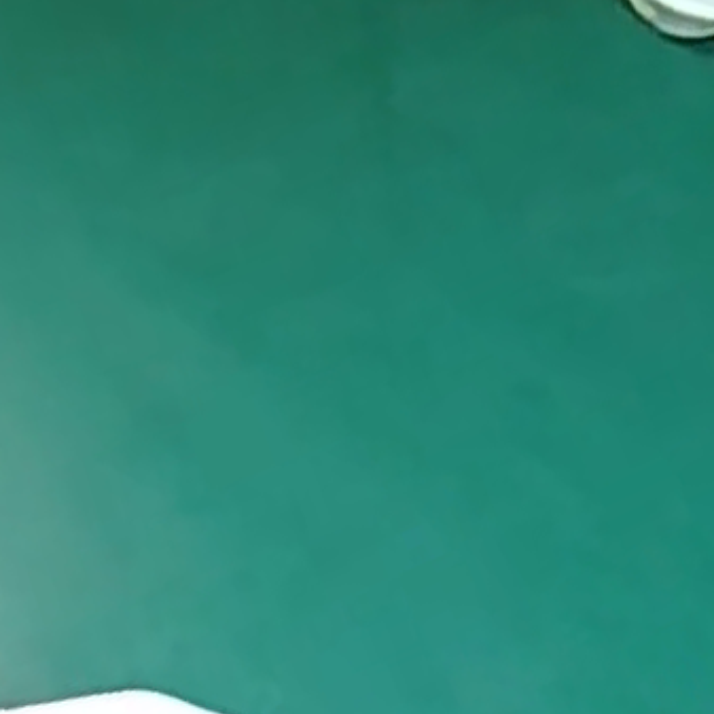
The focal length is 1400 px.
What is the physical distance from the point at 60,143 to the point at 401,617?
0.617 feet

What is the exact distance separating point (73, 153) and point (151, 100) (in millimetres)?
32

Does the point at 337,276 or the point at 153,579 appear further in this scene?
the point at 337,276

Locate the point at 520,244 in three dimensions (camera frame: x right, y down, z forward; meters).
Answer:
(0.051, -0.035, 0.440)

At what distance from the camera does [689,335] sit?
16.66 inches

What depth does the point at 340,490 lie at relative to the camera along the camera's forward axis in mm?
396

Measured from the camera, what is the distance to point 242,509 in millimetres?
390

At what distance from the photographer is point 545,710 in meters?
0.366

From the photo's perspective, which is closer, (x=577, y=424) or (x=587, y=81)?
(x=577, y=424)

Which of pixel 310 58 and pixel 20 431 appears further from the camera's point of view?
pixel 310 58

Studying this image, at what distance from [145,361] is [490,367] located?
0.333 ft

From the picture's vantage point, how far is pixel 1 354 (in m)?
0.409

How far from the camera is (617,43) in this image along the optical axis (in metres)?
0.493

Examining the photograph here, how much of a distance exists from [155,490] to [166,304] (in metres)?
0.061

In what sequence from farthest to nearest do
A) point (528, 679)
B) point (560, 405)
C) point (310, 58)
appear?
point (310, 58) → point (560, 405) → point (528, 679)

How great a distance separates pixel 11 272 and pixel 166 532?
9.9cm

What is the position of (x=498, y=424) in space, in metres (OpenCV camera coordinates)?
(0.041, 0.020, 0.407)

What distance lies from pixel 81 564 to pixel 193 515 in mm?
33

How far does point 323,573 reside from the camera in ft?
1.258

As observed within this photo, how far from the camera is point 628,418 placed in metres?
0.407

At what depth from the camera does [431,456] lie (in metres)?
0.402

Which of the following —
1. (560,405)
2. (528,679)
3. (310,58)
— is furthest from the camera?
(310,58)

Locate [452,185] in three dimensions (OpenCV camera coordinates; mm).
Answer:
(31, -55, 452)
